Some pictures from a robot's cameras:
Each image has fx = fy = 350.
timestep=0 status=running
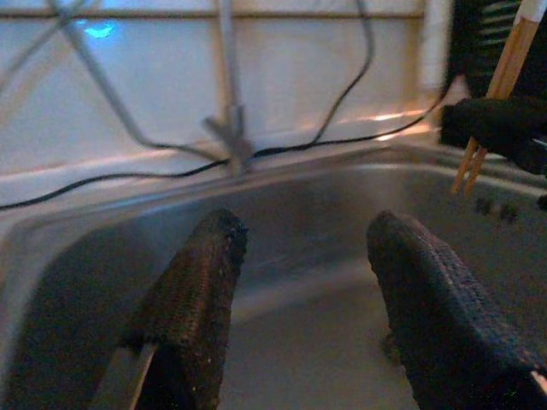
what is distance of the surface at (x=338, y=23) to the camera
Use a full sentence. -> Measured from the camera, the surface at (x=338, y=23) is 51.8cm away.
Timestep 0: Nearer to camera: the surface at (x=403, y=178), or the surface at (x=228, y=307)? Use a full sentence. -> Of the surface at (x=228, y=307) and the surface at (x=403, y=178), the one nearer the lens is the surface at (x=228, y=307).
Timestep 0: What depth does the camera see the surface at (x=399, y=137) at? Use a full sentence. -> The z-distance from the camera to the surface at (x=399, y=137) is 58.6cm.
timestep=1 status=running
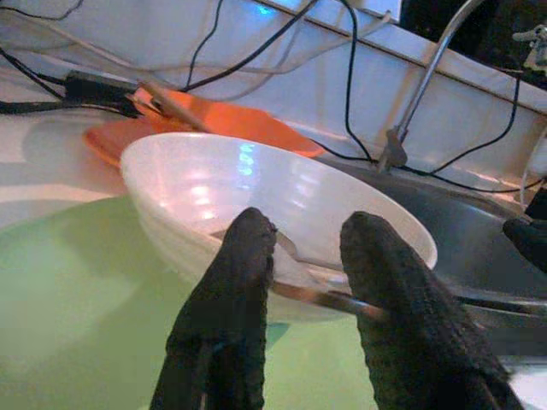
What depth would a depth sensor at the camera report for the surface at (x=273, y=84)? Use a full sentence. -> In this image, the depth of the surface at (x=273, y=84) is roughly 56.3cm.
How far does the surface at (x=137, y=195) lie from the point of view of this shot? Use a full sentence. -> The distance between the lens and the surface at (x=137, y=195) is 14.2cm.
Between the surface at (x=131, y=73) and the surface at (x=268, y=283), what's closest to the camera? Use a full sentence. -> Checking the surface at (x=131, y=73) against the surface at (x=268, y=283), the one with less depth is the surface at (x=268, y=283).
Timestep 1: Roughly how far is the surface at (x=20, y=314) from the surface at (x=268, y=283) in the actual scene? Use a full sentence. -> distance from the surface at (x=20, y=314) to the surface at (x=268, y=283) is roughly 10.6cm
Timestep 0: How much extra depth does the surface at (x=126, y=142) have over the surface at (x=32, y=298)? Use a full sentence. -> Compared with the surface at (x=32, y=298), the surface at (x=126, y=142) is farther from the lens by 19.3cm.
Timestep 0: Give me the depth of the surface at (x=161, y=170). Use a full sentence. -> Along the camera's viewing axis, the surface at (x=161, y=170) is 45.2cm out.
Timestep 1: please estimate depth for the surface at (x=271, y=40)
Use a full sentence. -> Looking through the camera, the surface at (x=271, y=40) is about 48.4cm away.
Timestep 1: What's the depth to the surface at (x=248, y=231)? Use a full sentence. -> Measured from the camera, the surface at (x=248, y=231) is 8.8cm away.
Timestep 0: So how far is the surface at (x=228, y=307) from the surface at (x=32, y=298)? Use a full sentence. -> In the real scene, the surface at (x=228, y=307) and the surface at (x=32, y=298) are separated by 23.4cm, point to point.
